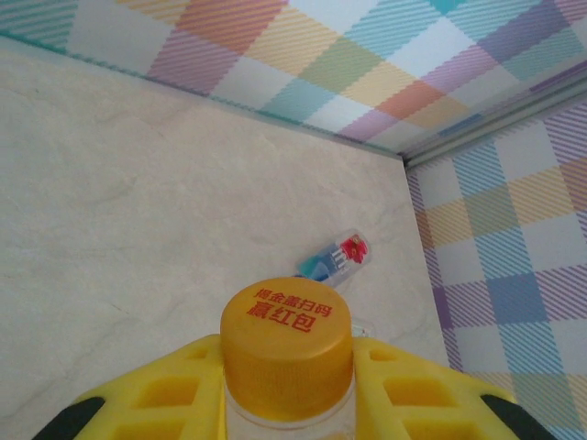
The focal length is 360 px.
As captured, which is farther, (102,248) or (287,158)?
(287,158)

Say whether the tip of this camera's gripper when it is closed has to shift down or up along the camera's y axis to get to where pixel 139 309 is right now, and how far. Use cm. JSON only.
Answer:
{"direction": "down", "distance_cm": 5.2}

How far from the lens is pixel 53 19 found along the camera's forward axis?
354mm

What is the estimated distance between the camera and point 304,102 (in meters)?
0.561

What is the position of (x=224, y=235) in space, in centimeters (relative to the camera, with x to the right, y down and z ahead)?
(-7.9, 1.7, 44.3)

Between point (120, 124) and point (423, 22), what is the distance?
376mm

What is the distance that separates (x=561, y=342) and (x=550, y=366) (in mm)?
47

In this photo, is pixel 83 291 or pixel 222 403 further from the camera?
pixel 83 291

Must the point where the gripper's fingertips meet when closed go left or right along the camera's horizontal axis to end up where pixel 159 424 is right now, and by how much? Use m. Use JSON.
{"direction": "left", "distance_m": 0.021}

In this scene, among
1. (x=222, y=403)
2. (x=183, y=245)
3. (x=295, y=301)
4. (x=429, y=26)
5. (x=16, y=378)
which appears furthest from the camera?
(x=429, y=26)

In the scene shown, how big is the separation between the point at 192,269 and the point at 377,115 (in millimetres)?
429

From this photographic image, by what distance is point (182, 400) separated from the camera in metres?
0.064

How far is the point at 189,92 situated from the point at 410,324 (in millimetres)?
525

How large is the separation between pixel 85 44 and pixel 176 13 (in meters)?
0.110

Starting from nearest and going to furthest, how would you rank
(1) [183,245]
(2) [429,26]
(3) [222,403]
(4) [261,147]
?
(3) [222,403] < (1) [183,245] < (2) [429,26] < (4) [261,147]

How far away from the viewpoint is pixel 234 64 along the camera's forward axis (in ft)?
1.491

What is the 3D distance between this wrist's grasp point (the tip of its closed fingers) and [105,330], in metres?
0.301

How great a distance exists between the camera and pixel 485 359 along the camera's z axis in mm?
704

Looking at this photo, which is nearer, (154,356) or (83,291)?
(83,291)

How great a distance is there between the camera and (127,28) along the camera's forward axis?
0.378 m

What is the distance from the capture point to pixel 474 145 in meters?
0.736

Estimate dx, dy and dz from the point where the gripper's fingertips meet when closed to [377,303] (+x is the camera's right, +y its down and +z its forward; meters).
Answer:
(0.146, 0.101, 0.502)

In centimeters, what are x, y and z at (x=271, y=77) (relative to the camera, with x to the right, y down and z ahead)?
(-2.4, -19.7, 49.1)

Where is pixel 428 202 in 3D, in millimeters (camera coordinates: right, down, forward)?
(319, -43, 815)

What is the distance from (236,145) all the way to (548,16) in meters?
0.434

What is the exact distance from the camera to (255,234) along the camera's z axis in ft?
1.554

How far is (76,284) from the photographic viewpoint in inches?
12.88
